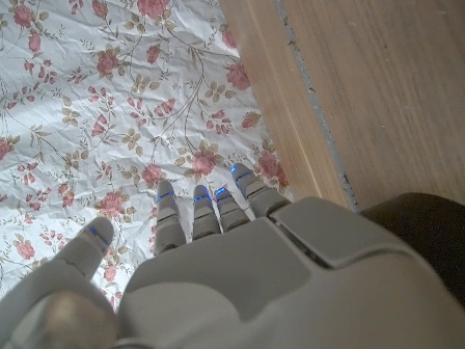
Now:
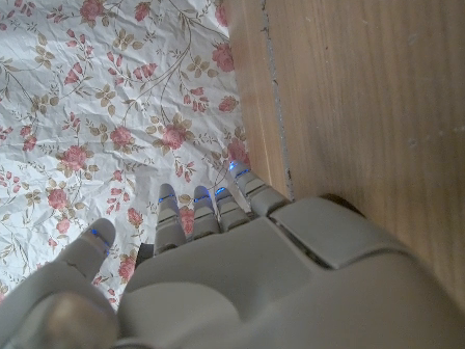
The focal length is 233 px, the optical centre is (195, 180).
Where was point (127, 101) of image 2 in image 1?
[152, 139]
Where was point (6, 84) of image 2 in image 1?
[40, 149]
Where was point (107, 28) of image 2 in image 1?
[124, 77]
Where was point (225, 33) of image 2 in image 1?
[235, 54]
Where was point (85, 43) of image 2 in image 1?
[106, 95]
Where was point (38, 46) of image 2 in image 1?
[64, 108]
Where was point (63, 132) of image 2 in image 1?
[98, 182]
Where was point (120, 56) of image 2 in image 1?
[140, 99]
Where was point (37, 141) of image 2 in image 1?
[75, 196]
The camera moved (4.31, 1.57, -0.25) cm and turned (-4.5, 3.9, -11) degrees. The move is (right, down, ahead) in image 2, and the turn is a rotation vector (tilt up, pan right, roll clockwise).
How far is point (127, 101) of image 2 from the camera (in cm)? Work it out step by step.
Match in image 1: (152, 139)
Lens distortion: small, but non-square pixels can throw off triangulation
Estimated depth ~ 54.6 cm
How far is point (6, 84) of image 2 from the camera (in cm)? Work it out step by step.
Match in image 1: (40, 149)
Lens distortion: small, but non-square pixels can throw off triangulation
Estimated depth ~ 56.0 cm
